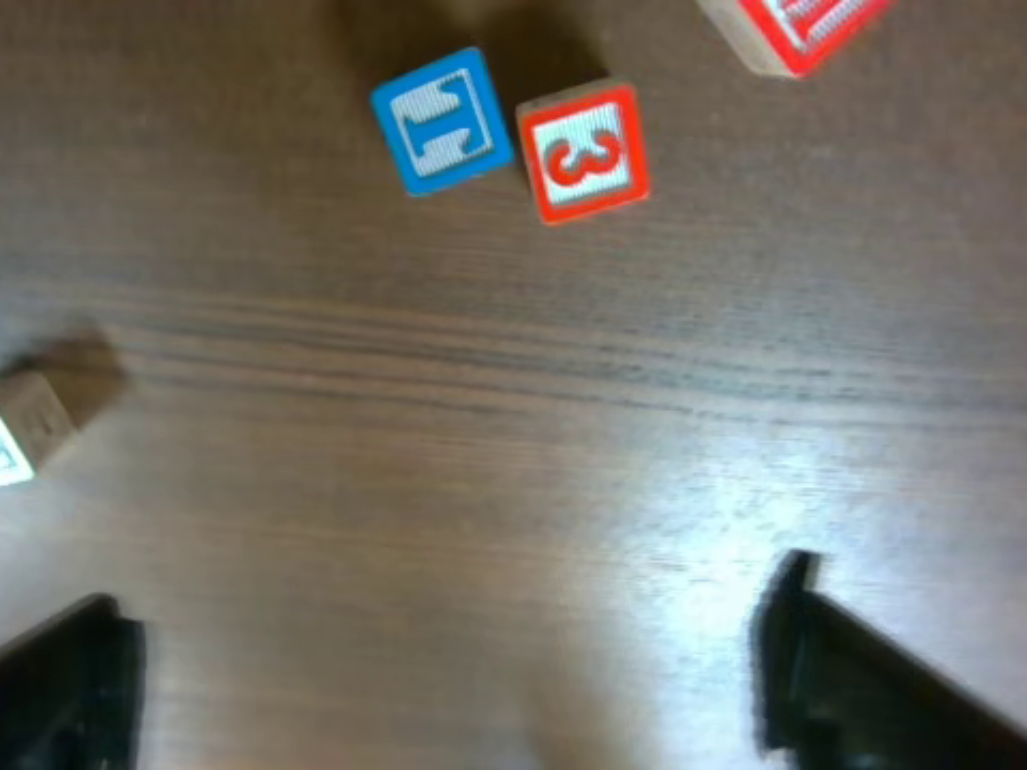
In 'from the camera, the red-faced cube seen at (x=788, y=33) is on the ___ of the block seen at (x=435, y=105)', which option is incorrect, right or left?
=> left
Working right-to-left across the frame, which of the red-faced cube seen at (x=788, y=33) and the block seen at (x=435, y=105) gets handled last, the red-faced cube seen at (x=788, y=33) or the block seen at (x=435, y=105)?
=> the block
